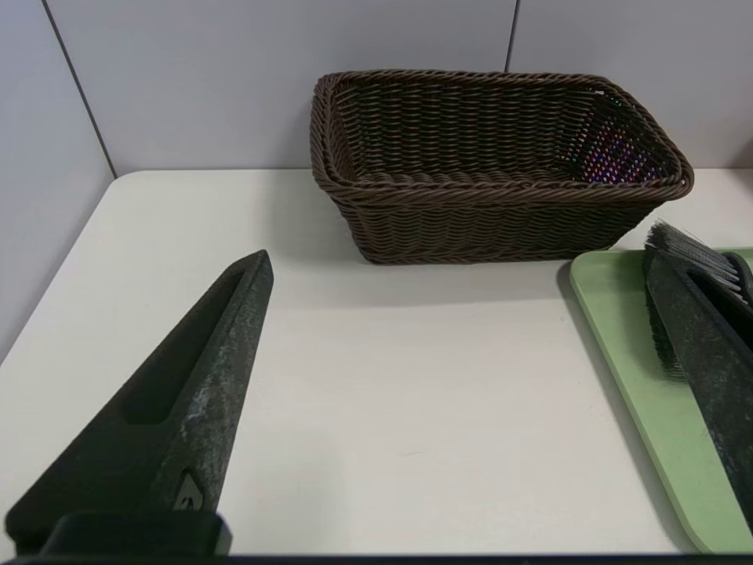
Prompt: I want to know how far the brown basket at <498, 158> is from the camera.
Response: about 0.541 metres

